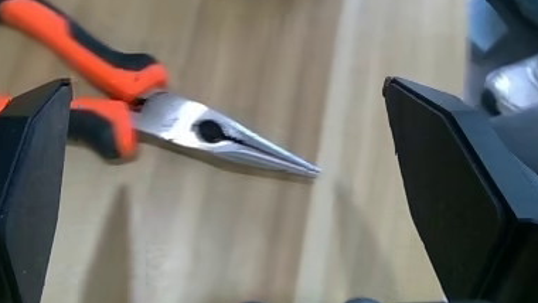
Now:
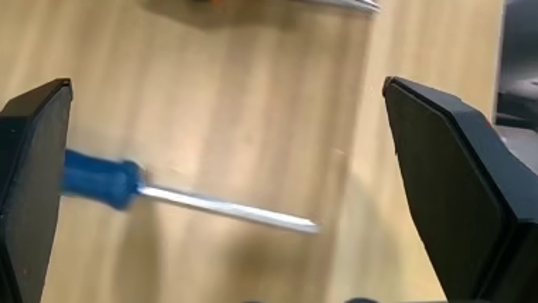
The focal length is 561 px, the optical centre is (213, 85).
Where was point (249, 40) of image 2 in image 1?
[166, 211]
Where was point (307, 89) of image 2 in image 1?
[233, 277]
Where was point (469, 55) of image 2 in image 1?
hidden
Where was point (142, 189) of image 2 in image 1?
out of view
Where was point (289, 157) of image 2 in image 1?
out of view
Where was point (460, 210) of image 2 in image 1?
on the gripper
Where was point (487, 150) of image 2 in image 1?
on the gripper
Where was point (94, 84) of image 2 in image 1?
out of view
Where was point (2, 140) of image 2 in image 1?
on the gripper
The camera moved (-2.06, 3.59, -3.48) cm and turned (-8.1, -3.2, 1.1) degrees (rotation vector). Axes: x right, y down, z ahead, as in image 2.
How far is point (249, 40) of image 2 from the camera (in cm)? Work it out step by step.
Match in image 1: (166, 211)
Lens distortion: small
Without the rotation = (166, 211) rotated by (8.1, 3.2, -1.1) degrees = (200, 130)
Disparity in y = 130 - 40 = 90 px
Pixels from centre = 130 - 85 = 45 px
Depth = (focal length · move down - pixels from centre · move ahead) / disparity = (561 · 3.59 - 45 · (-3.48)) / 90 = (2013.99 - (-156.6)) / 90 = 2170.59 / 90 = 24.1 cm
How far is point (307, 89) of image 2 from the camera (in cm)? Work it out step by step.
Match in image 1: (233, 277)
Lens distortion: small
Without the rotation = (233, 277) rotated by (8.1, 3.2, -1.1) degrees = (266, 192)
Disparity in y = 192 - 89 = 103 px
Pixels from centre = 192 - 85 = 107 px
Depth = (focal length · move down - pixels from centre · move ahead) / disparity = (561 · 3.59 - 107 · (-3.48)) / 103 = (2013.99 - (-372.36)) / 103 = 2386.35 / 103 = 23.2 cm
